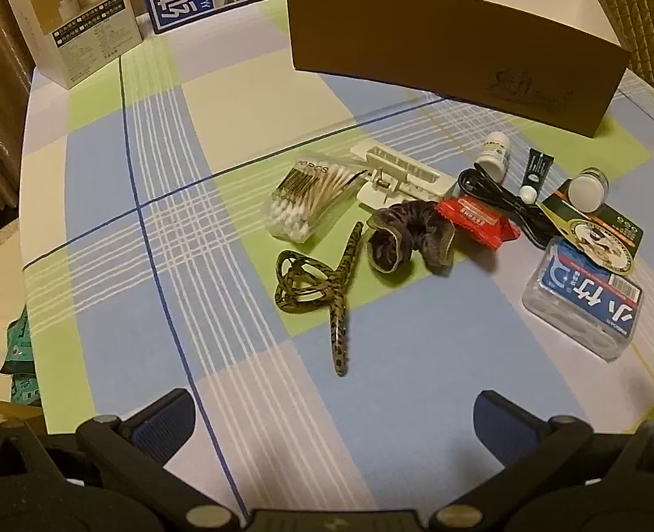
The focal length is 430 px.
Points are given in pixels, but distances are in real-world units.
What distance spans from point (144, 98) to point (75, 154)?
4.11 inches

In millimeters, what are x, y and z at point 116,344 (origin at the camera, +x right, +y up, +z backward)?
(-155, -56, -283)

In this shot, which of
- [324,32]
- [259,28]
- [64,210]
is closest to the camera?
[64,210]

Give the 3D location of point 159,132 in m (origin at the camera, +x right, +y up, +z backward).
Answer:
(-0.174, 0.140, -0.405)

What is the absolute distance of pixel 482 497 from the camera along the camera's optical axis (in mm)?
62

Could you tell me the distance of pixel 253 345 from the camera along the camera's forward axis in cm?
27.9

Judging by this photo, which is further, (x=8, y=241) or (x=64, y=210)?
(x=8, y=241)

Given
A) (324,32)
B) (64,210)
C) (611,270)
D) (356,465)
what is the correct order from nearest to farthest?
(356,465)
(611,270)
(64,210)
(324,32)

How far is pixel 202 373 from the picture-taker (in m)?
0.269

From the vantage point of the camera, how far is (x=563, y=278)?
259 mm

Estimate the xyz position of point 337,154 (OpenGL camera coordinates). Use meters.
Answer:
(0.009, 0.101, -0.376)

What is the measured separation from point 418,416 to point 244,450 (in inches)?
4.31

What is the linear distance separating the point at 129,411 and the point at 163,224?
0.159 m

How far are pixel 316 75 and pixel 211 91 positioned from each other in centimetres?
11.8

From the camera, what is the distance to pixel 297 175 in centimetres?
31.9

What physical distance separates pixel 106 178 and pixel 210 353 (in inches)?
8.82

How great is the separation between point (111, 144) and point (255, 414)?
12.82 inches

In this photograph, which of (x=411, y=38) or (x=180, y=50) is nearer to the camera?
(x=411, y=38)

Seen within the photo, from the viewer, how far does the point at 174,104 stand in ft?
1.413

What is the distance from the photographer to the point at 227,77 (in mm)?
453

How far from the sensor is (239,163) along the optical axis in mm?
374

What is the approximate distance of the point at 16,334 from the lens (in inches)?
22.05

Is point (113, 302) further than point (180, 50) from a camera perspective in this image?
No
